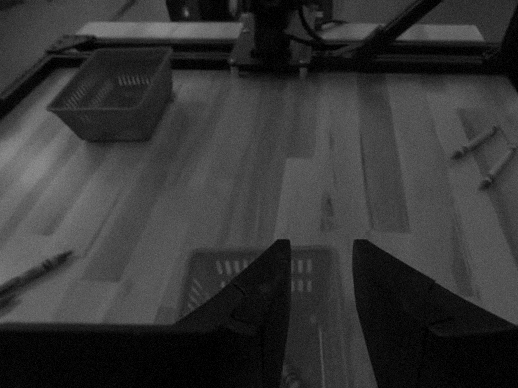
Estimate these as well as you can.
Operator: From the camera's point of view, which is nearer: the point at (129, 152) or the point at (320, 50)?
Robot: the point at (129, 152)
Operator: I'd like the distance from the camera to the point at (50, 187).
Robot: 16.5 inches
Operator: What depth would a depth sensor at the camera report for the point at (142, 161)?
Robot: 17.2 inches
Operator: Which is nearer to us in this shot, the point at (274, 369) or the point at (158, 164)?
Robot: the point at (274, 369)
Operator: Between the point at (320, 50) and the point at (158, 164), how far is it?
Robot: 12.3 inches
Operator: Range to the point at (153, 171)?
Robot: 16.6 inches
